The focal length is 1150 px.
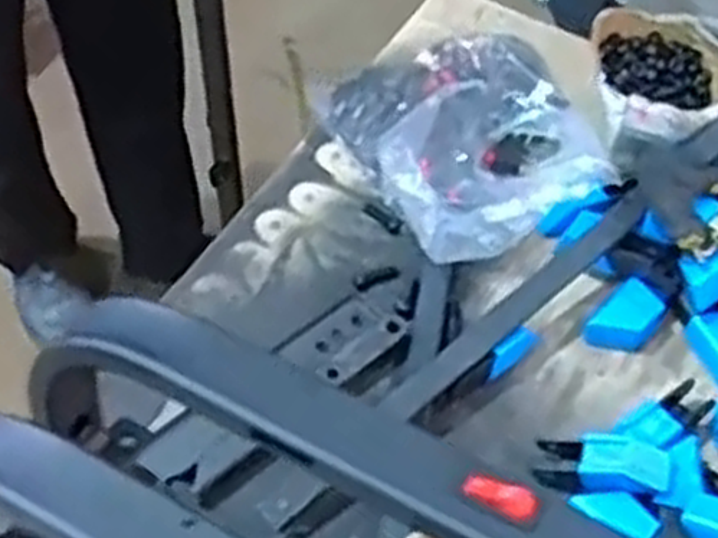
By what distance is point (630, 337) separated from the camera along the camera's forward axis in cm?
80.7

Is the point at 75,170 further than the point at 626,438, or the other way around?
the point at 75,170

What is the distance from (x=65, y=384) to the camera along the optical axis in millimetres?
496

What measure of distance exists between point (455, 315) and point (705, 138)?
0.240 meters

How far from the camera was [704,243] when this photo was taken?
2.595ft

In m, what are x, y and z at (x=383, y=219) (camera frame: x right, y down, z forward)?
(0.019, -0.038, 0.884)

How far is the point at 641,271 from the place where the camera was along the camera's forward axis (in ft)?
2.700

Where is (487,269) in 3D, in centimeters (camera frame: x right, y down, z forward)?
(9.5, 0.1, 84.7)

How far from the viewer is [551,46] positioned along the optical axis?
1045 mm

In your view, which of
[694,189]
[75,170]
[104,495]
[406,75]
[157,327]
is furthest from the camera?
[75,170]

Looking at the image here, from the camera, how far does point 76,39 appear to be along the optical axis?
152.4 centimetres

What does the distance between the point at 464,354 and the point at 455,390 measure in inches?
0.97

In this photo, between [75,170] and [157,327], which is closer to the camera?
[157,327]

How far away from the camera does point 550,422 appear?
2.557 feet

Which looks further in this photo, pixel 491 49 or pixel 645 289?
pixel 491 49

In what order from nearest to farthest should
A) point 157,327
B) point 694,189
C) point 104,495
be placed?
point 104,495
point 157,327
point 694,189

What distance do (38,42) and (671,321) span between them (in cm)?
145.9

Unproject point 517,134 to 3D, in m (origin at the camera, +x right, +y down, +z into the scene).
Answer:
(0.128, -0.109, 0.923)

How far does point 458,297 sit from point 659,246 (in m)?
0.150

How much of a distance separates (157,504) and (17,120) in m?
1.235

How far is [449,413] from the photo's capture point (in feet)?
2.550

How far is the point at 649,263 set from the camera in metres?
0.821

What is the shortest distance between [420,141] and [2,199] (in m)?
0.916
